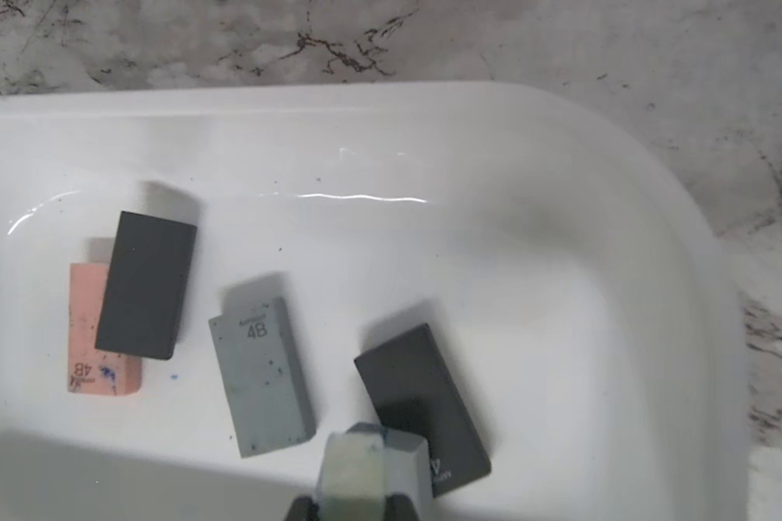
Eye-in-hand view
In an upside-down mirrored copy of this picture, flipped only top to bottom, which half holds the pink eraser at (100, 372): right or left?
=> Left.
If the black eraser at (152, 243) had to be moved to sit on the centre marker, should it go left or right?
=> Right.
